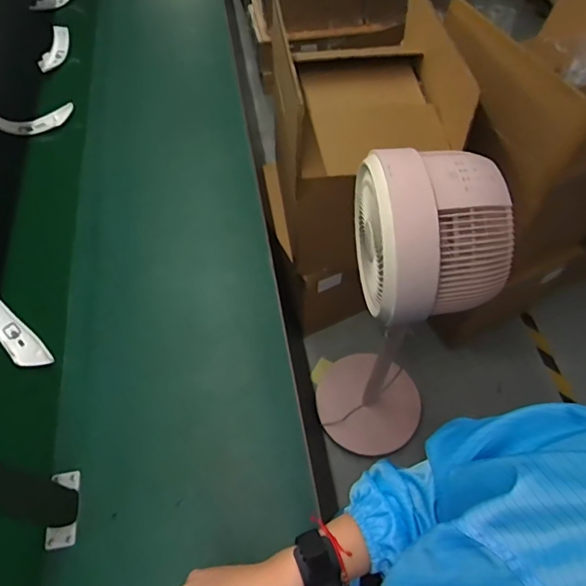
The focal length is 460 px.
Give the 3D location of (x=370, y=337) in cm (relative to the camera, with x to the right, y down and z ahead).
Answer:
(25.8, 14.7, 153.9)

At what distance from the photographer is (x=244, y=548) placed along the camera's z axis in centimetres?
67.4

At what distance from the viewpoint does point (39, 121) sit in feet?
3.844

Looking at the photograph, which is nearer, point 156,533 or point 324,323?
point 156,533

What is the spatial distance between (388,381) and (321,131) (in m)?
0.831

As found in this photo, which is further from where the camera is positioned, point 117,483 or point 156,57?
point 156,57

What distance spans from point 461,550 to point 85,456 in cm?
63.0

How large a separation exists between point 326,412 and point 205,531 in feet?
3.127

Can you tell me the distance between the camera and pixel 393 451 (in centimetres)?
151.2

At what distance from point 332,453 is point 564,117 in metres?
1.142

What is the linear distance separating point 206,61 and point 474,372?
4.589ft

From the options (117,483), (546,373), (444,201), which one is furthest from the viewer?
(546,373)

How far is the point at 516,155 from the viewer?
1.165 m

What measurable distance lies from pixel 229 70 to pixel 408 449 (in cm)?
130.3

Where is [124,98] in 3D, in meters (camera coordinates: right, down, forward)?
(-0.470, -0.542, 1.290)

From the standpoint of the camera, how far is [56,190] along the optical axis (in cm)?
124.1

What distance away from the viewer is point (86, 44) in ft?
4.537

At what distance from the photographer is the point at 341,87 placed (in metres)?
1.240

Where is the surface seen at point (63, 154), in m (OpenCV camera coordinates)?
(-0.608, -0.369, 1.226)

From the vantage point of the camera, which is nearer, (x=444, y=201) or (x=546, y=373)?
(x=444, y=201)

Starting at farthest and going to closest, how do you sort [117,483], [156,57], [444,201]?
[156,57] → [117,483] → [444,201]

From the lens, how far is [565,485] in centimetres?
23.7

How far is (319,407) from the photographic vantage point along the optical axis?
1.615 metres
